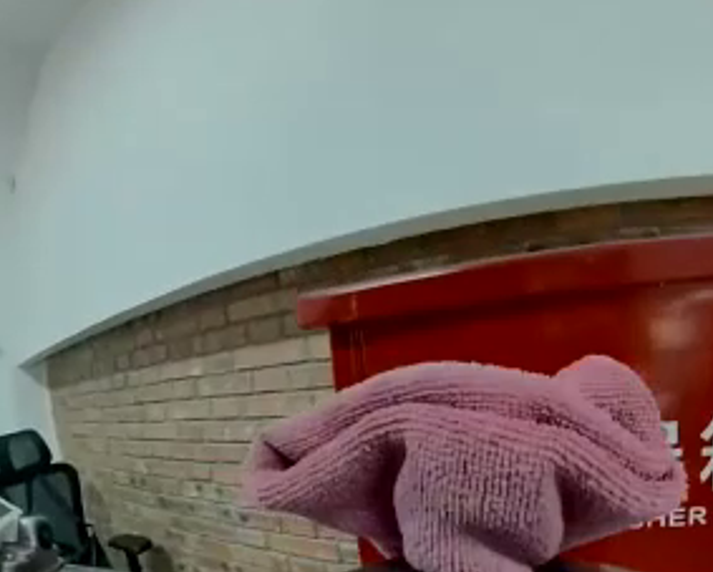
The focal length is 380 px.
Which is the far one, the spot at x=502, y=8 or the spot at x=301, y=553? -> spot at x=301, y=553
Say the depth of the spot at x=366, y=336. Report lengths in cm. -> 25.5
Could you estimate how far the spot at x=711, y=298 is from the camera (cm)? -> 13.9
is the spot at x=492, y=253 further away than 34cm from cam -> yes
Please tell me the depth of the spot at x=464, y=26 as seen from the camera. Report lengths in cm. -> 58.2
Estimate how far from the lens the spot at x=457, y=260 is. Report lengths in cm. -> 68.2
